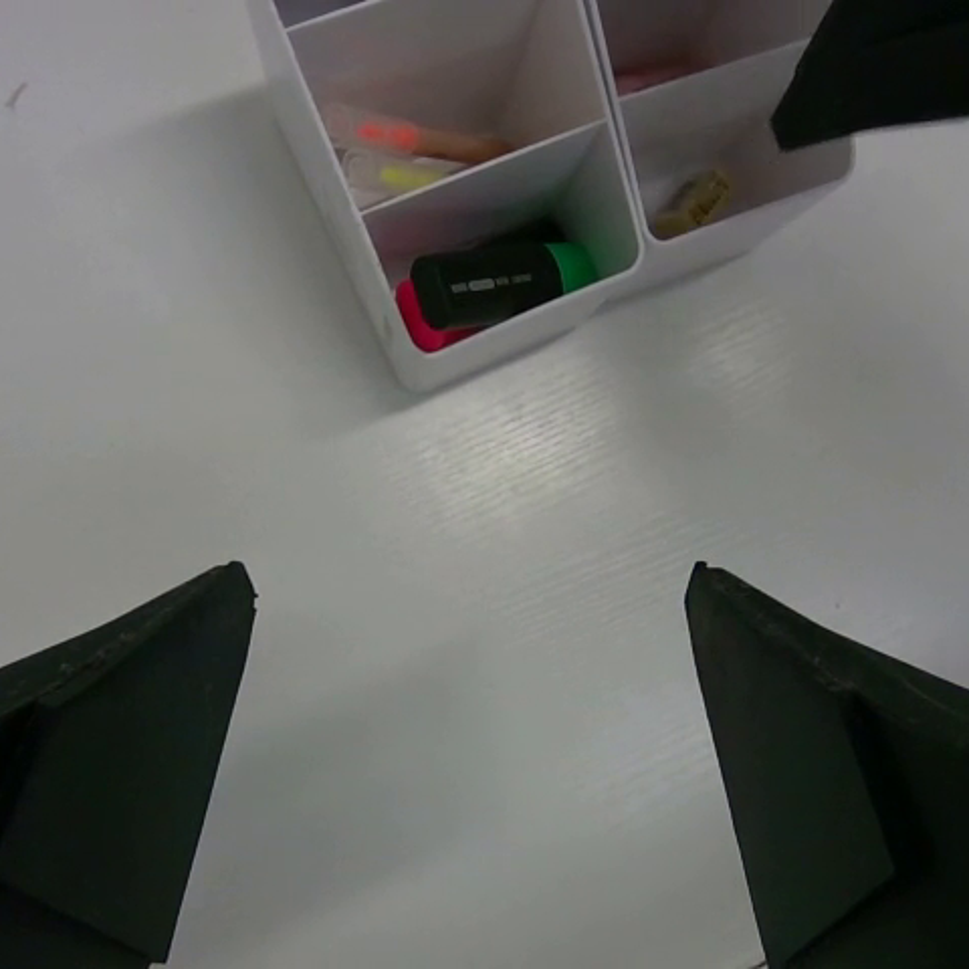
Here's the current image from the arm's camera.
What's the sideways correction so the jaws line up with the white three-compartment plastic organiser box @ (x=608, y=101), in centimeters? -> Right: 4 centimeters
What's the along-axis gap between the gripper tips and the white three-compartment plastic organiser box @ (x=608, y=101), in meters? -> 0.19 meters
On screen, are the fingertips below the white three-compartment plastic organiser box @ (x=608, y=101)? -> Yes
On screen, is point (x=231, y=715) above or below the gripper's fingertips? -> Below
